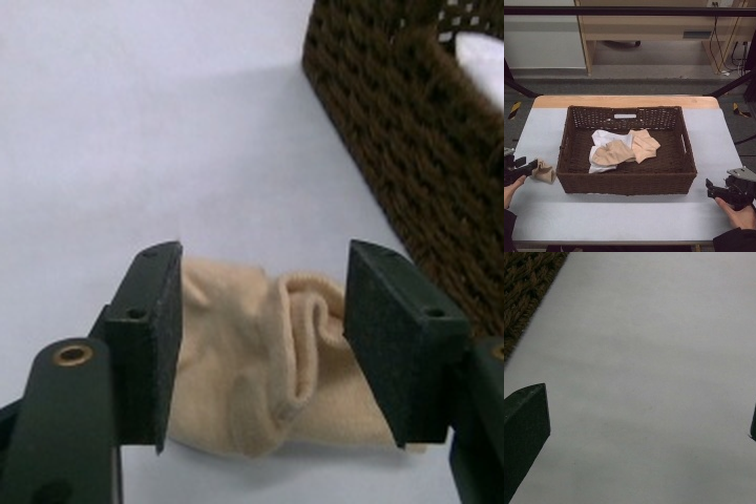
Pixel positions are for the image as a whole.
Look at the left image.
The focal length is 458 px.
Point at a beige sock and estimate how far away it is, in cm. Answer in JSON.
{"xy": [261, 357], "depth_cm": 14.0}
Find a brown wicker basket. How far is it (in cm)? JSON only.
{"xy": [490, 210], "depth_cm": 16.2}
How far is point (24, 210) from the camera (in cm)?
20.9
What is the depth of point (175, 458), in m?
0.16
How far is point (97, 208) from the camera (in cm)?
21.3
